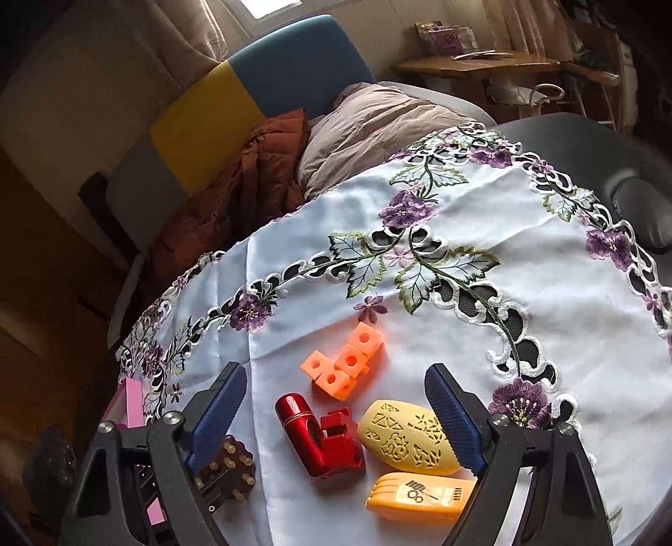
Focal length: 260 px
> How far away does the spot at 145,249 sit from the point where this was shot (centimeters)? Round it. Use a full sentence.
The camera's distance to the spot at 145,249 comes out to 87 cm.
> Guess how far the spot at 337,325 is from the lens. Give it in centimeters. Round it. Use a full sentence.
The depth of the spot at 337,325 is 23 cm.
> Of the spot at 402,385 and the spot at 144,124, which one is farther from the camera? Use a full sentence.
Comparing how far the spot at 144,124 and the spot at 402,385 are from the camera, the farther is the spot at 144,124.
